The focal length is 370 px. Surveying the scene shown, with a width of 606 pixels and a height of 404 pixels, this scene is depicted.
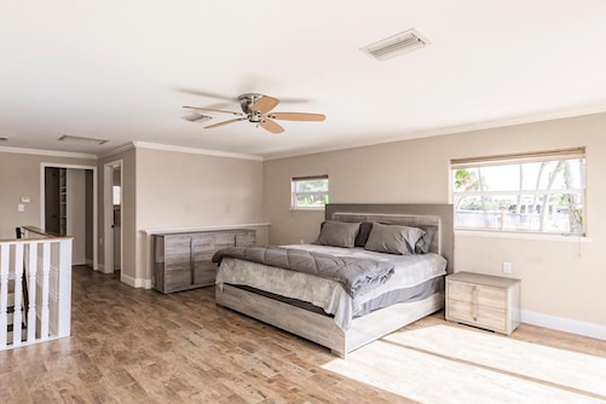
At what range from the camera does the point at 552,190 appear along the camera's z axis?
4.00 metres

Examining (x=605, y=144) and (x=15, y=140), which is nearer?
(x=605, y=144)

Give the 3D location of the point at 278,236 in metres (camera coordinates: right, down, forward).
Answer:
(-0.47, 0.67, 6.97)

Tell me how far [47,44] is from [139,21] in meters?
0.70

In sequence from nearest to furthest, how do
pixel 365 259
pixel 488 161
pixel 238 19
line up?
pixel 238 19, pixel 365 259, pixel 488 161

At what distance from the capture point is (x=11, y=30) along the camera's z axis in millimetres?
1954

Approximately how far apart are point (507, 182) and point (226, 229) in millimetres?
4127

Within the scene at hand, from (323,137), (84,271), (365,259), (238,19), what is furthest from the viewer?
(84,271)

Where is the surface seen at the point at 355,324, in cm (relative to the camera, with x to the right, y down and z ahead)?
(45, 107, 319)

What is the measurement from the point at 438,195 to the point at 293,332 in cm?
258

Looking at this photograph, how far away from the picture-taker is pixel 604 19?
6.57 feet

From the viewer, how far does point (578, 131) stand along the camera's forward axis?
3788 mm

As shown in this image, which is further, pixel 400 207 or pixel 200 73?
pixel 400 207

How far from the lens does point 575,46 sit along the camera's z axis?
2.31 meters

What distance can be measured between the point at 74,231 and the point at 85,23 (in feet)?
21.5

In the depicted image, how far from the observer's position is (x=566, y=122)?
12.6ft

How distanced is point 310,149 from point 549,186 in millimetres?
3394

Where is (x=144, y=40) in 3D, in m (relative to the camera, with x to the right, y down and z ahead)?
(-0.92, -0.93, 2.11)

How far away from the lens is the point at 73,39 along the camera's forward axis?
207cm

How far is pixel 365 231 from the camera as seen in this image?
200 inches

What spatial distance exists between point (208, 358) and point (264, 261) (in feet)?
3.63

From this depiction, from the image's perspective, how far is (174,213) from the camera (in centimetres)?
586

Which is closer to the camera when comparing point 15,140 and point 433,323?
point 433,323
